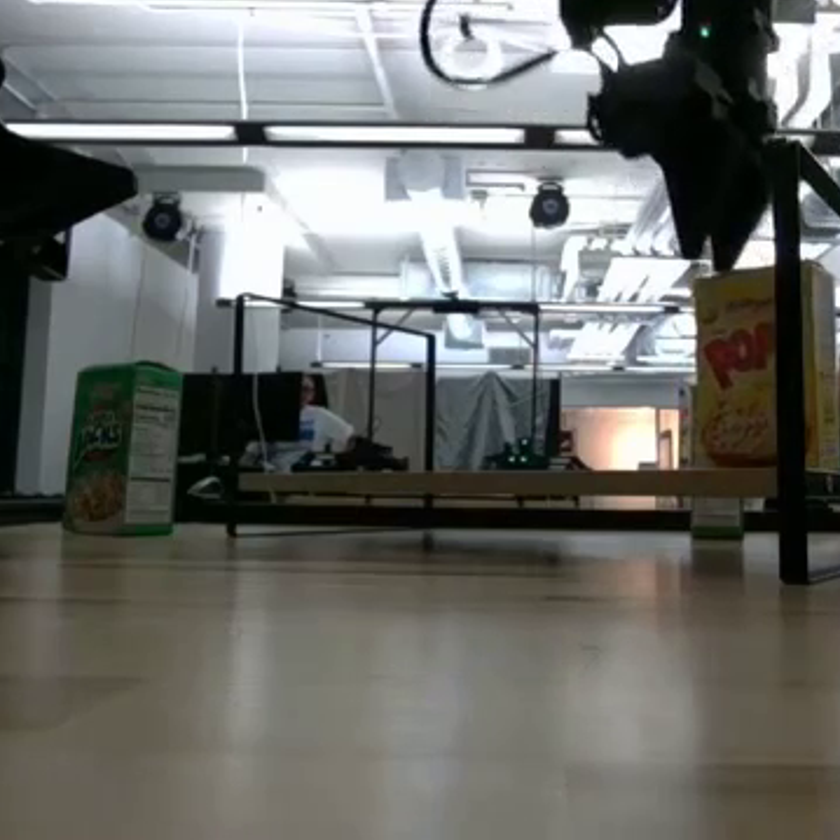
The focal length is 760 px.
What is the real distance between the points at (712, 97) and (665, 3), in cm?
12.5
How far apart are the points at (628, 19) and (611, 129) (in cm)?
6.8
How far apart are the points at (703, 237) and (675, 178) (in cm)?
4.0
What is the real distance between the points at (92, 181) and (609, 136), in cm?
31.5
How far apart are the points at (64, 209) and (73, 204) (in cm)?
1.1
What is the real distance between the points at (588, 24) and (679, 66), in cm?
13.5
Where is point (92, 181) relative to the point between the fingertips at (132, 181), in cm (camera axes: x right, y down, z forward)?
-1.5, 0.3, -1.0
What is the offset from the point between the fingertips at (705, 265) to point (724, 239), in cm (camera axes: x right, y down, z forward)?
1.6, -2.0, 1.4
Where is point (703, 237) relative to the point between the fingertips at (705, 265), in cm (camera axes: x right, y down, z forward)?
-0.8, -1.2, -2.7
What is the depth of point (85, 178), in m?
0.383
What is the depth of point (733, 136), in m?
0.435
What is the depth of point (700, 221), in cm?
45.7
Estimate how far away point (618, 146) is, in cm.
52.9
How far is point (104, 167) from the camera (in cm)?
38.6
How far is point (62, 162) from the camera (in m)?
0.380
